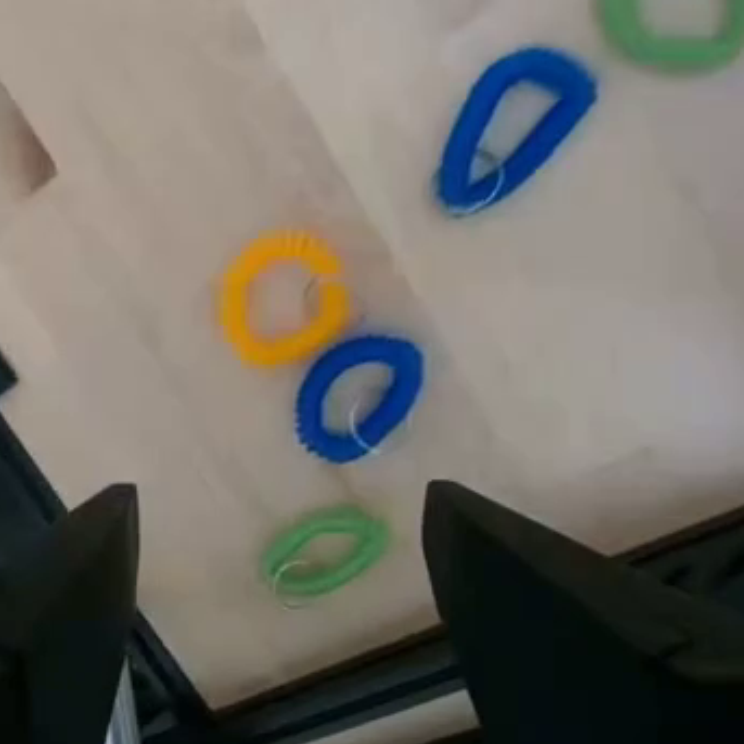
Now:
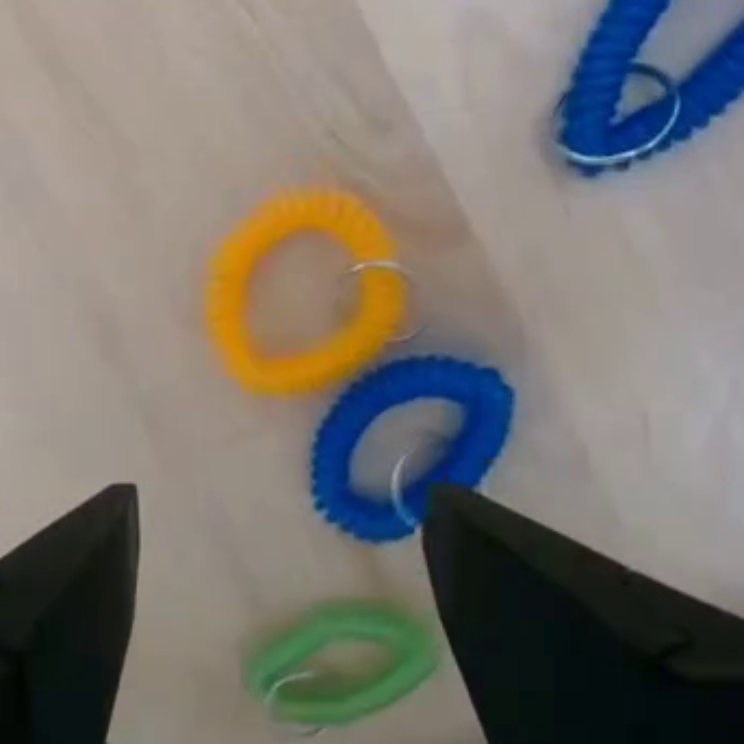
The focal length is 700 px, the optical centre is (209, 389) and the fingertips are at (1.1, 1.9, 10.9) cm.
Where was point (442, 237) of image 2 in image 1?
[371, 260]
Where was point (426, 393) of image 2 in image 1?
[368, 360]
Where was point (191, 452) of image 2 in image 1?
[210, 410]
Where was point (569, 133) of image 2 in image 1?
[443, 192]
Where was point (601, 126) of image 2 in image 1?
[461, 188]
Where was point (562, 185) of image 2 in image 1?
[444, 223]
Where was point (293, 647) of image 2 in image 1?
[290, 542]
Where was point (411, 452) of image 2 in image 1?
[361, 399]
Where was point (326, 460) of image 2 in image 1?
[305, 409]
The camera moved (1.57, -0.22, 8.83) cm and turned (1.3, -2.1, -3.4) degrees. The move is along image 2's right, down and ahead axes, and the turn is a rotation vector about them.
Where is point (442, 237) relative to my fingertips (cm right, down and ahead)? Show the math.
In image 1: (371, 260)
Lens distortion: small
Corrected for the turn = (371, 260) rotated by (-1.3, 2.1, 3.4) degrees = (405, 286)
Shift in y = 286 − 237 = 49 px
Pixels from centre = 286 − 389 = -103 px
Depth = (focal length × move down − pixels from centre × move ahead) ÷ shift = (700 × (-0.22) − (-103) × 8.83) ÷ 49 = (-154 − (-909.49)) ÷ 49 = 755.49 ÷ 49 = 15.4 cm
Right of the camera = (x − centre x) × depth ÷ focal length = (442 − 209) × 15.4 ÷ 700 = 5.1 cm
Down from the camera = (y − centre y) × depth ÷ focal length = (237 − 389) × 15.4 ÷ 700 = -3.3 cm
From the fingertips = (right, down, depth) − fingertips = (5.1, -3.3, 15.4) − (1.1, 1.9, 10.9) = (4.0, -5.2, 4.5) cm
Would closing now pinch that exact spot? no
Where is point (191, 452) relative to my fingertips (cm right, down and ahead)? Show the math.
In image 1: (210, 410)
Lens distortion: small
Corrected for the turn = (210, 410) rotated by (-1.3, 2.1, 3.4) degrees = (234, 427)
Shift in x = 234 − 191 = 43 px
Pixels from centre = 234 − 209 = 25 px
Depth = (focal length × move right − pixels from centre × move ahead) ÷ shift = (700 × 1.57 − 25 × 8.83) ÷ 43 = (1099 − 220.75) ÷ 43 = 878.25 ÷ 43 = 20.4 cm
Right of the camera = (x − centre x) × depth ÷ focal length = (191 − 209) × 20.4 ÷ 700 = -0.5 cm
Down from the camera = (y − centre y) × depth ÷ focal length = (452 − 389) × 20.4 ÷ 700 = 1.8 cm
From the fingertips = (right, down, depth) − fingertips = (-0.5, 1.8, 20.4) − (1.1, 1.9, 10.9) = (-1.6, -0.1, 9.5) cm
Would closing now pinch that exact spot? no
